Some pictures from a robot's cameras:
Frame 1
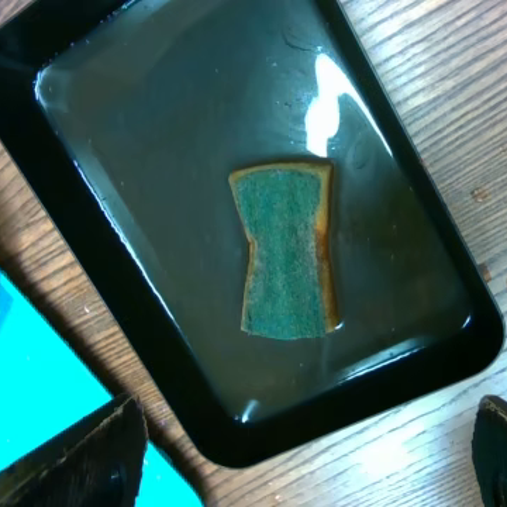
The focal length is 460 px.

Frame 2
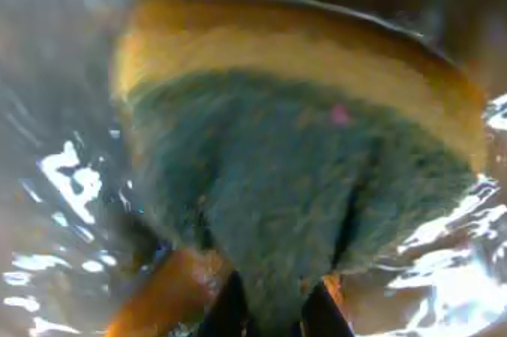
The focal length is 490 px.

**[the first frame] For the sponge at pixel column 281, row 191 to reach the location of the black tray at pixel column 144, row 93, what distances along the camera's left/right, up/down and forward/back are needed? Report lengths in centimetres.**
7.9 centimeters left; 5.7 centimeters up; 0.5 centimeters forward

